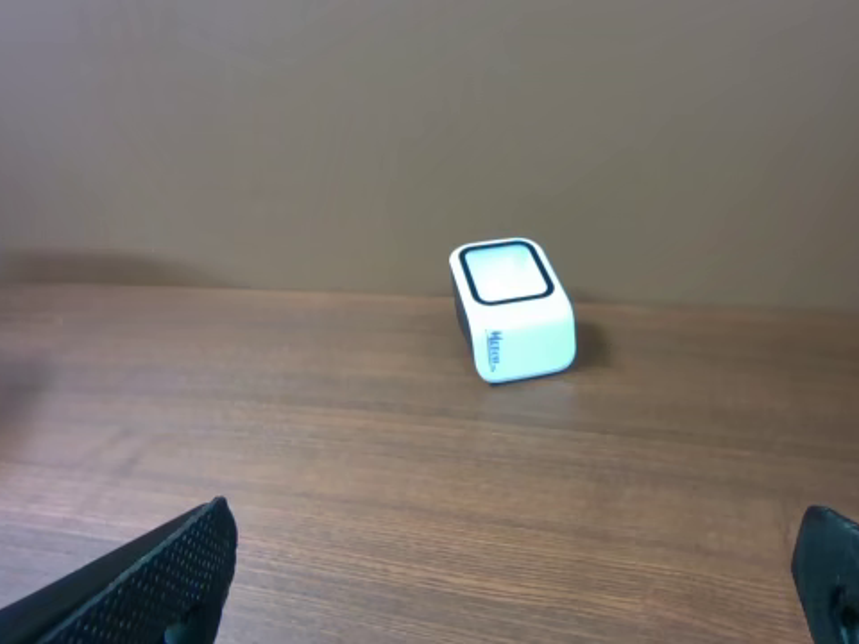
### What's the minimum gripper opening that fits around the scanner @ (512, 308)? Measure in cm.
Approximately 9.3 cm

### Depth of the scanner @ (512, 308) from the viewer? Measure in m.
Approximately 0.484 m

